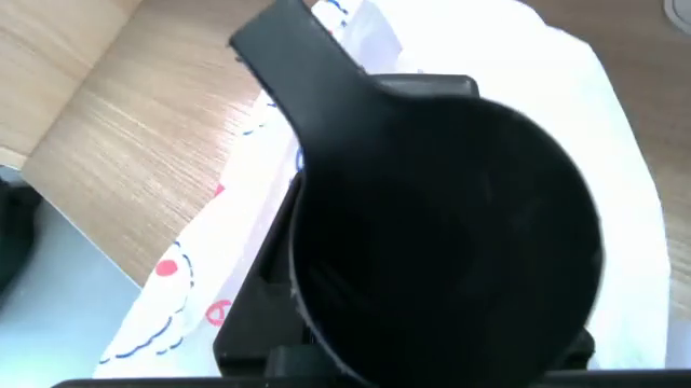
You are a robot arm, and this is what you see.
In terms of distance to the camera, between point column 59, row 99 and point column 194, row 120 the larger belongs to point column 59, row 99.
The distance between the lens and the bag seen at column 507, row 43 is 20.5 centimetres.
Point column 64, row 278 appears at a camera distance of 130.0 centimetres.
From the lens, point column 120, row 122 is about 40.8 centimetres away.
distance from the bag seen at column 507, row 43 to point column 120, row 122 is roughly 41.1 centimetres
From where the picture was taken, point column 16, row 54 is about 40.0 centimetres away.
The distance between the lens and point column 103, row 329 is 114.3 centimetres.
